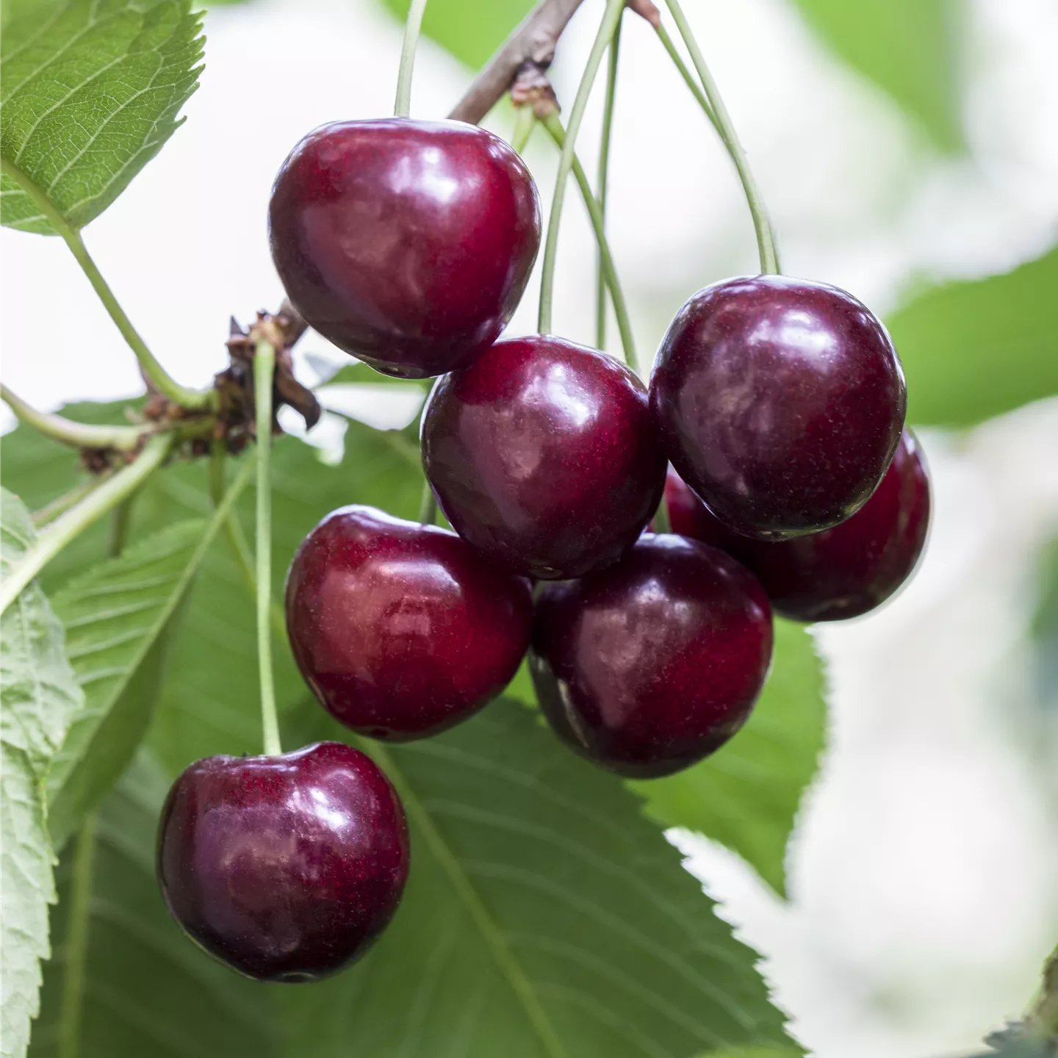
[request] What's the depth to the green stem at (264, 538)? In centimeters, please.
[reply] 19.0
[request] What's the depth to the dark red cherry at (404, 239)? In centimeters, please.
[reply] 16.1
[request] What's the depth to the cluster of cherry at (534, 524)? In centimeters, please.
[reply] 16.9
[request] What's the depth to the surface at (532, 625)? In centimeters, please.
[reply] 18.9
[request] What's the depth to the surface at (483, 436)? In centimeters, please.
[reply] 16.9
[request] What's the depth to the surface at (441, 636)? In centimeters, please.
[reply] 17.8
